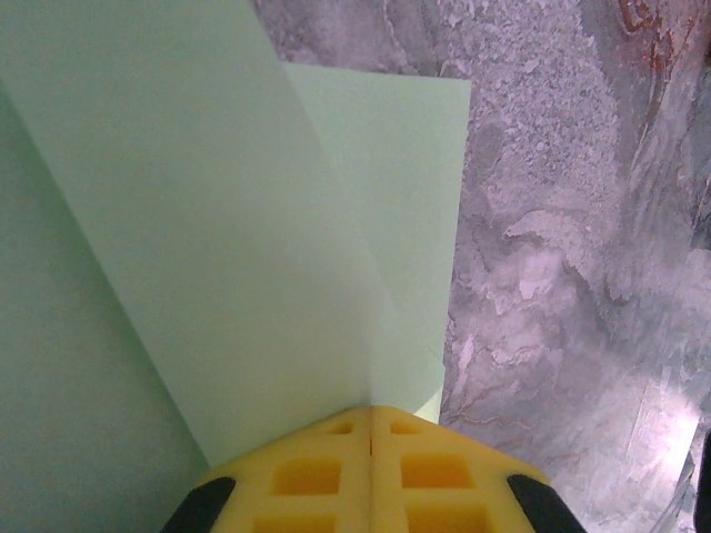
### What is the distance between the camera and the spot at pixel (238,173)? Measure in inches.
2.4 in

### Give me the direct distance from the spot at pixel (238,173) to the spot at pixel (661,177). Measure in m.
0.191 m

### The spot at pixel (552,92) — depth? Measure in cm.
11.0 cm

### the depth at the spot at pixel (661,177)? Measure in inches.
7.2 in

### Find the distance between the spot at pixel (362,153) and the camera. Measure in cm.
7.4 cm

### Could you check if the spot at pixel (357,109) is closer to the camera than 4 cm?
no

